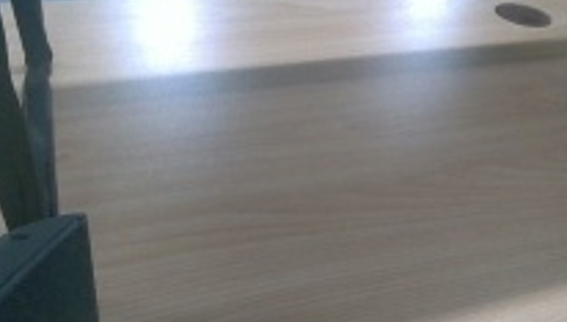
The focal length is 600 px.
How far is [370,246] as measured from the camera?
0.857 ft

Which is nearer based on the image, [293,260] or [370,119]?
[293,260]

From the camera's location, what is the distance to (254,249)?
0.257 metres

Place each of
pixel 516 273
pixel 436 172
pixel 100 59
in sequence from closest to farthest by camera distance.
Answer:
pixel 516 273
pixel 436 172
pixel 100 59

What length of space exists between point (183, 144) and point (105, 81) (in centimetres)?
8.2

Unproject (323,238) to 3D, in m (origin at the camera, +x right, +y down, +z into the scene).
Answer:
(0.018, 0.034, 0.264)

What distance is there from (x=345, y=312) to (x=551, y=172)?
157 mm

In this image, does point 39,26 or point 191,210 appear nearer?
point 191,210

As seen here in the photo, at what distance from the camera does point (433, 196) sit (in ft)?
0.959

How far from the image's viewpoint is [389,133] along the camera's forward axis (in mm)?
336

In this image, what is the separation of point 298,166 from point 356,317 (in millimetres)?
99

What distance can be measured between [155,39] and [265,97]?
0.104 metres

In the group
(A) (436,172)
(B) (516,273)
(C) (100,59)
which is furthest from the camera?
(C) (100,59)

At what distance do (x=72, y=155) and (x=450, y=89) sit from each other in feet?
0.754

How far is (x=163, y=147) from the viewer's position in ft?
1.029

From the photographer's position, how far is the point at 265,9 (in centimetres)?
46.8

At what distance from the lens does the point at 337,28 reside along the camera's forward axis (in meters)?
0.448

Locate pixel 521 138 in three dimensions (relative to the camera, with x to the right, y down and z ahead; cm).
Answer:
(13.8, -1.3, 33.9)

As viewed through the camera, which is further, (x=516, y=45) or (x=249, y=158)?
(x=516, y=45)

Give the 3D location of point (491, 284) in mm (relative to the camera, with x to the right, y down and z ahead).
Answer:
(88, 53, 246)

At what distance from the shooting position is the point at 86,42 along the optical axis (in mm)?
407

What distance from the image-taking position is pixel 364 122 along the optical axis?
344 millimetres

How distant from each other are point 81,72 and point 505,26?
0.318 meters
